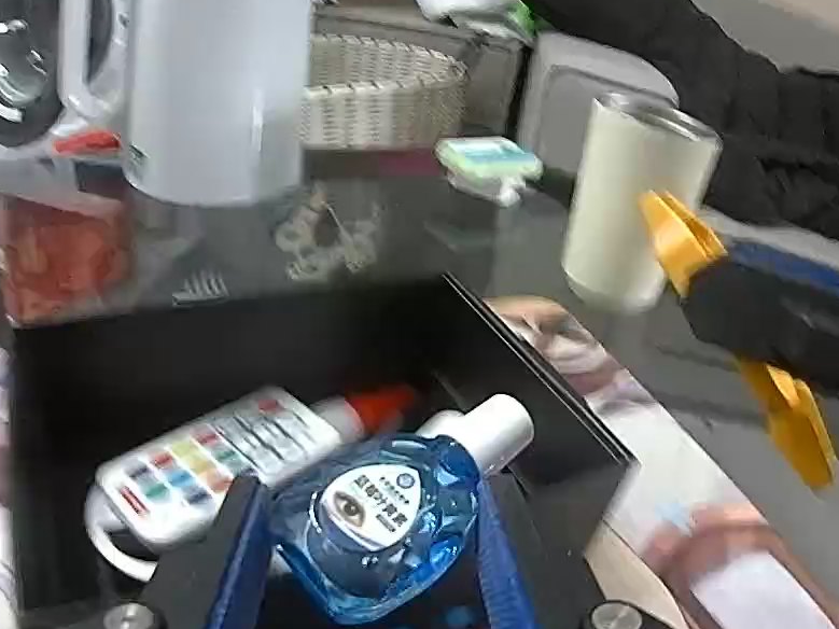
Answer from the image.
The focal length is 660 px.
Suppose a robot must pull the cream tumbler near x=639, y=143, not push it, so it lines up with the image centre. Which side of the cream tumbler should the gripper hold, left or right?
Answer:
left
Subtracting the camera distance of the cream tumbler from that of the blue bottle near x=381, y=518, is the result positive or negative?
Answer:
negative
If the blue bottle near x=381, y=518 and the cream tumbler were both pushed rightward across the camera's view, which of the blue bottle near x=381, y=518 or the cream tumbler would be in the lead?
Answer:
the cream tumbler
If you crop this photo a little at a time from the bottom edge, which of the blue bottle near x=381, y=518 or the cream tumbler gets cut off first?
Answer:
the blue bottle
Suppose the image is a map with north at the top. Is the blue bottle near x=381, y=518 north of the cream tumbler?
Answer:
no
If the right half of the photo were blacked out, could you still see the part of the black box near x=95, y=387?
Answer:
yes
